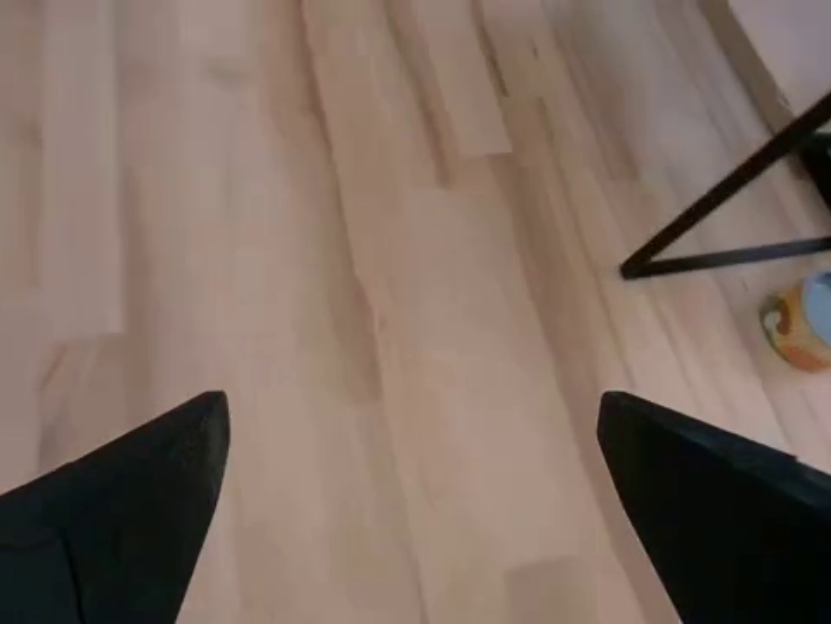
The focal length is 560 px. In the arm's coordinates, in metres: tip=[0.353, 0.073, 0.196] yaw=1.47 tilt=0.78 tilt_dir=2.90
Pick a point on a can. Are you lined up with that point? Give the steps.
Can: at (826, 319)
Spot straight below the gripper: (336, 507)
Error right in the image ≈ 0.320 m
Error up in the image ≈ 0.119 m
Image right, in the arm's axes = (cos(yaw), sin(yaw)) = (cos(1.47), sin(1.47)) = (0.101, 0.995)
Image up, in the arm's axes = (-sin(yaw), cos(yaw)) = (-0.995, 0.101)
Move = error right * image right + error up * image up = 0.320 * (0.101, 0.995) + 0.119 * (-0.995, 0.101) = (-0.086, 0.330) m
Target = tip + move = (0.353, 0.073) + (-0.086, 0.330) = (0.267, 0.403) m
Length of the move = sqrt((-0.086)^2 + 0.330^2) = 0.341 m
Lined up (within 0.02 m)? 0.341 >= 0.02, so no
